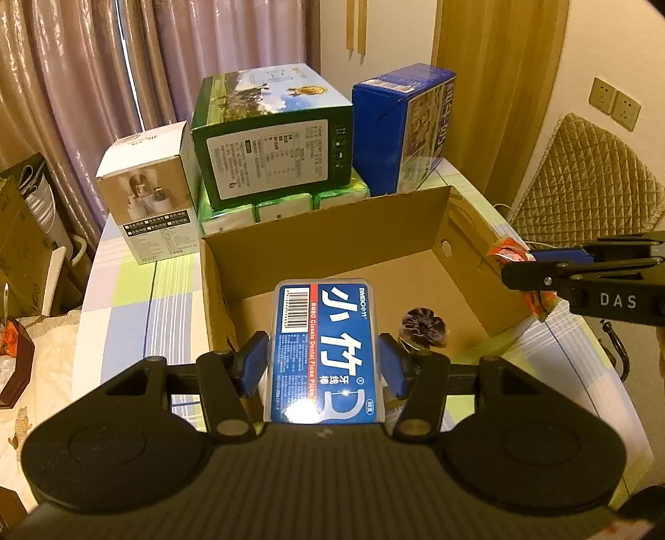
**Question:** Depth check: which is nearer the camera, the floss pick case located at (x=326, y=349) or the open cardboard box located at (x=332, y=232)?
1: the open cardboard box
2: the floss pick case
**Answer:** 2

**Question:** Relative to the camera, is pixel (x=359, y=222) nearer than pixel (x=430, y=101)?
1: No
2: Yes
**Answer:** 2

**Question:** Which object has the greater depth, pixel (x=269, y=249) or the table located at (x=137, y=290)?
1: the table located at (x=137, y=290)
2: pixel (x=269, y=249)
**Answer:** 1

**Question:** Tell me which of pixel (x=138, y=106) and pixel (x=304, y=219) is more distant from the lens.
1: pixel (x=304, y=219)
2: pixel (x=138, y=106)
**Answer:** 2

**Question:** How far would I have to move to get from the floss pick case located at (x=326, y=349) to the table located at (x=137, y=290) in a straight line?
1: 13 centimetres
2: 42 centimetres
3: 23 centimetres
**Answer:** 2

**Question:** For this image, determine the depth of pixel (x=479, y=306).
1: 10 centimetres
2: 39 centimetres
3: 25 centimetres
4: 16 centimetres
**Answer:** 2

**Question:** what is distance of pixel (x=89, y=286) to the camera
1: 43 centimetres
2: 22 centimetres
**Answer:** 1

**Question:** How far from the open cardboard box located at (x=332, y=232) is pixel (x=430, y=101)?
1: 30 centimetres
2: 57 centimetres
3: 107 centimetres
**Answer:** 1

